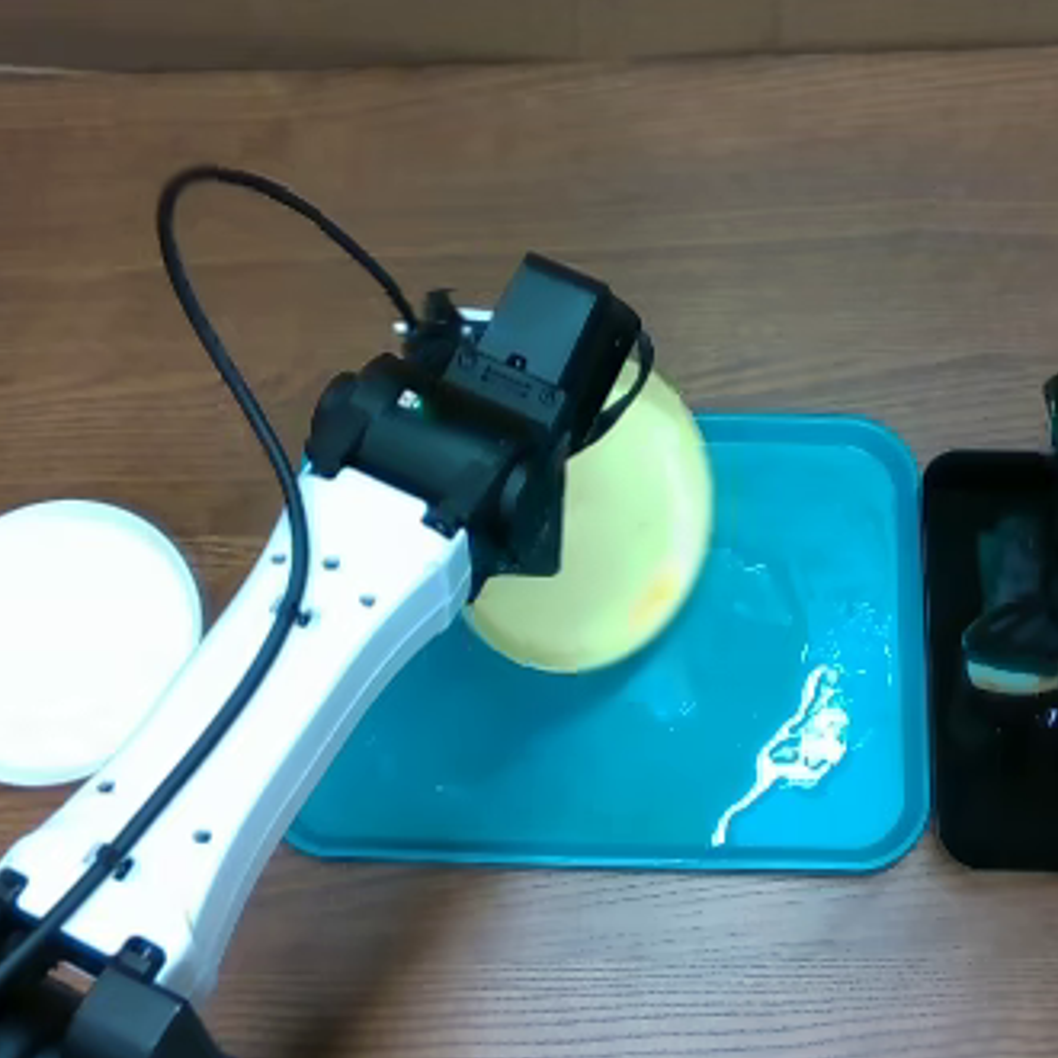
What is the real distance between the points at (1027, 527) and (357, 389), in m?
0.38
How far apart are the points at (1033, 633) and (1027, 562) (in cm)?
3.6
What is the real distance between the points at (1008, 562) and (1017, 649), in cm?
4.4
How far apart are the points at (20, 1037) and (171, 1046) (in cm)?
8.3
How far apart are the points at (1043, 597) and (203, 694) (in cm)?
43.8
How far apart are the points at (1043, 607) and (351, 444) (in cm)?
38.3
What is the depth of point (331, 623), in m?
0.47
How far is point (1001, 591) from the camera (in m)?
0.74
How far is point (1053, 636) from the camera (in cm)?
73.9
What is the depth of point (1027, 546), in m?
0.75
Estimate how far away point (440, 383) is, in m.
0.53
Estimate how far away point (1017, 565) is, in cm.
74.4
